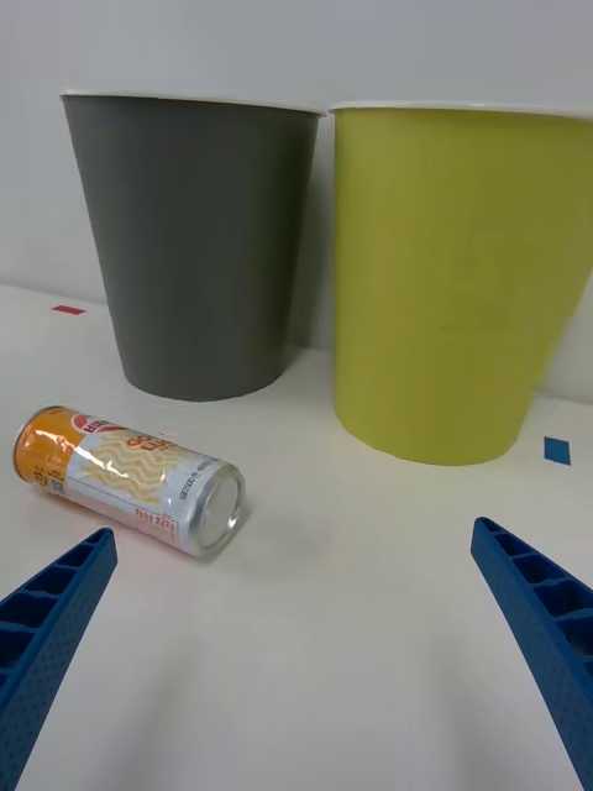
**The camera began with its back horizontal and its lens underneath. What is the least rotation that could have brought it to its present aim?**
62 deg

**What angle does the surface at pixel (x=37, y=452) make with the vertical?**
33 deg

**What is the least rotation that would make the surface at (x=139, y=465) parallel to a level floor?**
30 deg

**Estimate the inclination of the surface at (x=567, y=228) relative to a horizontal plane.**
84 deg

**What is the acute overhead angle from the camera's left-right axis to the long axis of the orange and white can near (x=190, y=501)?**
18 deg

